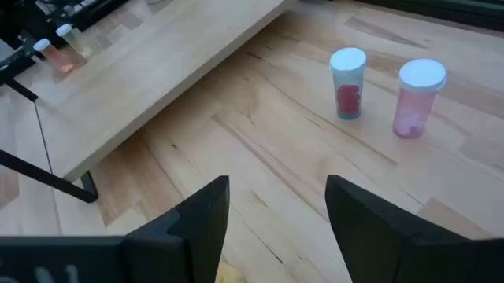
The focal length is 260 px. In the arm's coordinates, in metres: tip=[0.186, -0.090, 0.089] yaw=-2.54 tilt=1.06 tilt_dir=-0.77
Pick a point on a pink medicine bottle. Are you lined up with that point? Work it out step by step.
Pink medicine bottle: pixel (422, 73)
Going straight down, the gripper lands at: (317, 251)
Error right in the image ≈ 0.094 m
Error up in the image ≈ 0.089 m
Image right, in the arm's axes = (cos(yaw), sin(yaw)) = (cos(-2.54), sin(-2.54)) = (-0.824, -0.566)
Image up, in the arm's axes = (-sin(yaw), cos(yaw)) = (0.566, -0.824)
Move = error right · image right + error up · image up = 0.094 · (-0.824, -0.566) + 0.089 · (0.566, -0.824) = (-0.027, -0.127) m
New position = tip + move = (0.186, -0.090) + (-0.027, -0.127) = (0.159, -0.217) m
Length of the move = √((-0.027)² + (-0.127)²) = 0.130 m
Lined up (within 0.02 m)? 0.130 ≥ 0.02, so no
